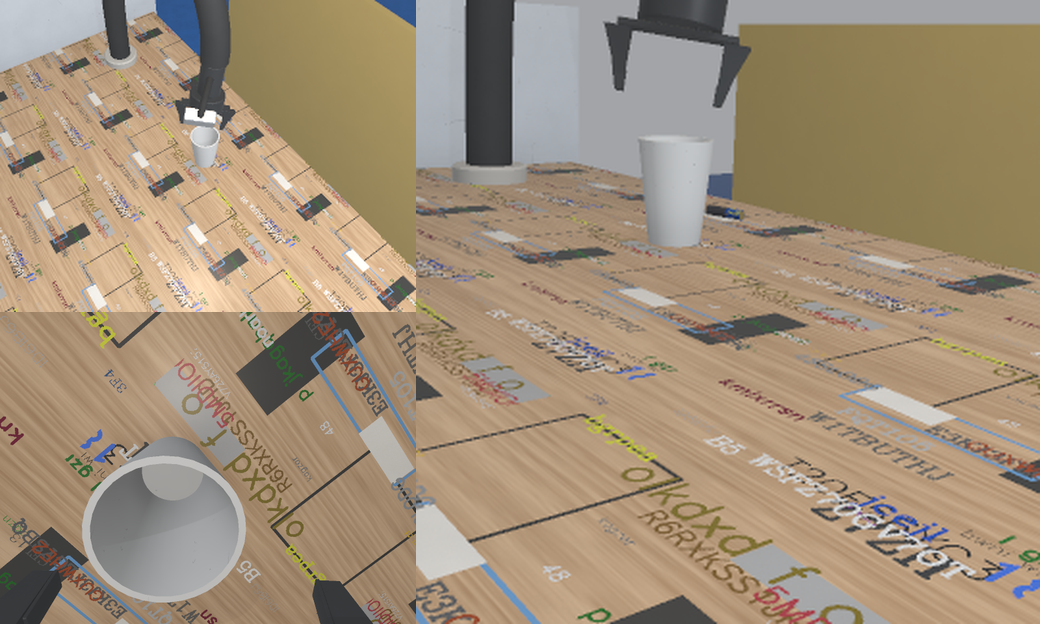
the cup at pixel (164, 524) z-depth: 19 cm
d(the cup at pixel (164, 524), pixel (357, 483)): 14 cm
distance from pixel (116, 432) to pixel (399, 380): 19 cm
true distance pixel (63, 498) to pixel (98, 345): 10 cm
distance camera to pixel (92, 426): 21 cm
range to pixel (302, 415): 22 cm
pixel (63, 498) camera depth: 22 cm
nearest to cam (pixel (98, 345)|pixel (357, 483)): pixel (98, 345)
